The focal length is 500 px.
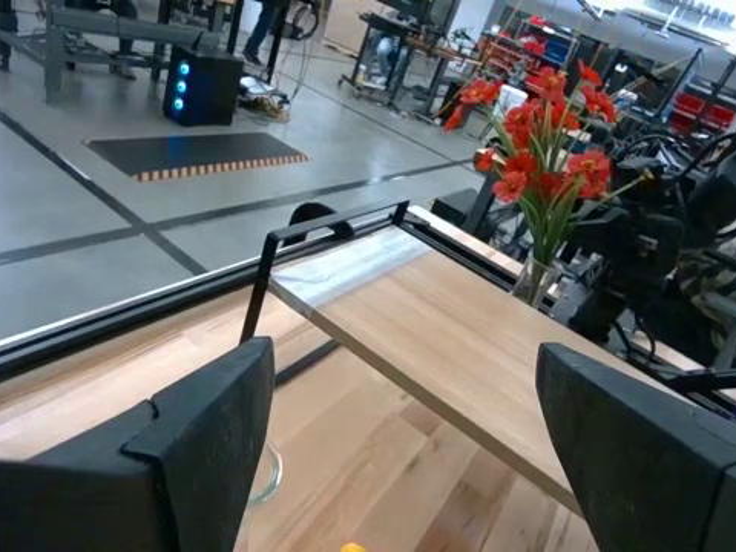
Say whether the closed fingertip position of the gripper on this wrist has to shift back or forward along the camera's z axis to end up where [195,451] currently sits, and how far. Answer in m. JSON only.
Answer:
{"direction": "back", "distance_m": 0.038}

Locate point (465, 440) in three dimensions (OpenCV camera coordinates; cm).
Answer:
(10.0, 17.0, 51.0)

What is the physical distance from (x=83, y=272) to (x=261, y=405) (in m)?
1.948

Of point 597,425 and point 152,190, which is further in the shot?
point 152,190

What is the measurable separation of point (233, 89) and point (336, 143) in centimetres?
94.9

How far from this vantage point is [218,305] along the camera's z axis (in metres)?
0.561

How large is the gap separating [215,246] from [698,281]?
1839 millimetres

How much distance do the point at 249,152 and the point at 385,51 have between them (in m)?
2.389

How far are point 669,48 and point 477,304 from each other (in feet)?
14.547

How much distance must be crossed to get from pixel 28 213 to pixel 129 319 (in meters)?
1.871

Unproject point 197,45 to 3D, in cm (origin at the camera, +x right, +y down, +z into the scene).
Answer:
(-112.2, -151.4, 325.3)

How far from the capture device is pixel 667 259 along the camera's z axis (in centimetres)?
55.1

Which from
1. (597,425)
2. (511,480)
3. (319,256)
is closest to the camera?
(597,425)

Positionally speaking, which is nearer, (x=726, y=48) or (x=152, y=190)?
(x=152, y=190)

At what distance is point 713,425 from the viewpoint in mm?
69

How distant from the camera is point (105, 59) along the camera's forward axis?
10.205 feet

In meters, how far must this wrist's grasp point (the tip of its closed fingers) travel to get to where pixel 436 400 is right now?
0.215

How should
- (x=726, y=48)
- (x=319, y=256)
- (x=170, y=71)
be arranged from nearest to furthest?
(x=319, y=256) → (x=170, y=71) → (x=726, y=48)

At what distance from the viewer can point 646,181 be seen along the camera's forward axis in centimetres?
56.5

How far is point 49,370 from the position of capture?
411 mm

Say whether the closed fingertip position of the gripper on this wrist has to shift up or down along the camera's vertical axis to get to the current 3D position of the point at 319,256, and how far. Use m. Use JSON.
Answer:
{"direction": "up", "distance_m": 0.036}

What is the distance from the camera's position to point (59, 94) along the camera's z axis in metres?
3.026

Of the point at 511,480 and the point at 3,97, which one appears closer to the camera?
the point at 511,480

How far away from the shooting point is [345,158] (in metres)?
3.817

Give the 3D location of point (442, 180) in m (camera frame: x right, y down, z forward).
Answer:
(0.623, -0.803, 4.178)

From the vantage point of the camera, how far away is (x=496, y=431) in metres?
0.302

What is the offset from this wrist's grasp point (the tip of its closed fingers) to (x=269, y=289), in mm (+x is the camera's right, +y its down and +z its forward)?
(-84, -10, 261)
